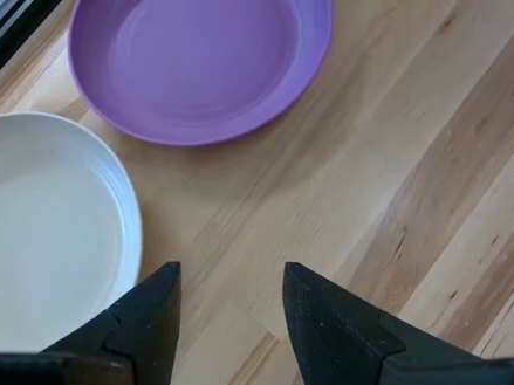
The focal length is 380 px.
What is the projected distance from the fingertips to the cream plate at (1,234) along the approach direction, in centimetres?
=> Close to 16.9 cm.
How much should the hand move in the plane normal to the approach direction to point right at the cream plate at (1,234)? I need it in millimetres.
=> Move the gripper 165 mm left and 58 mm down.
